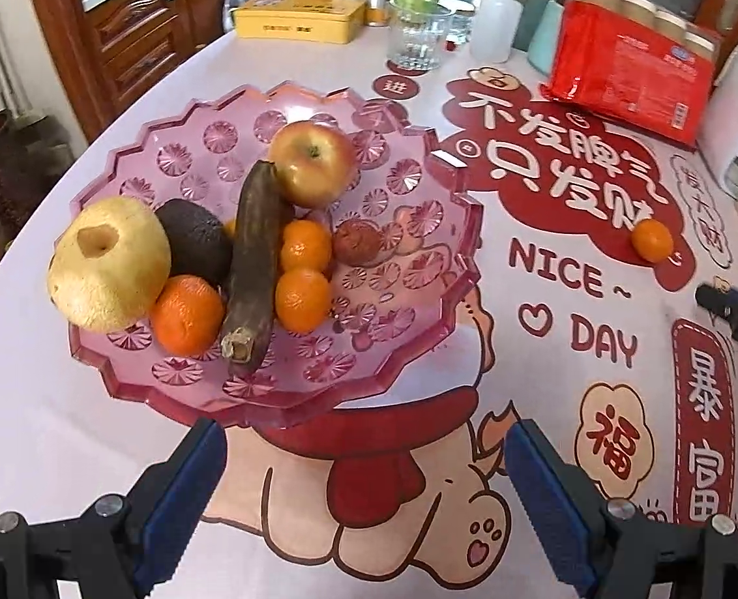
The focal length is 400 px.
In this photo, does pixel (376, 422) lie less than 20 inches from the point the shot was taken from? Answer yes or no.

Yes

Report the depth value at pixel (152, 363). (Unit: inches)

Roughly 7.7 inches.

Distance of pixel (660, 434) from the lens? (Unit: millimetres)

I'd say 243 millimetres.

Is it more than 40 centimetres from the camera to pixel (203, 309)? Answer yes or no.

No

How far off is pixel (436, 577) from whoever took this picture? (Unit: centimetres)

It's 19.1 centimetres away.

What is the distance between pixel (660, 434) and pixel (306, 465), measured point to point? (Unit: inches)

I get 10.7 inches.

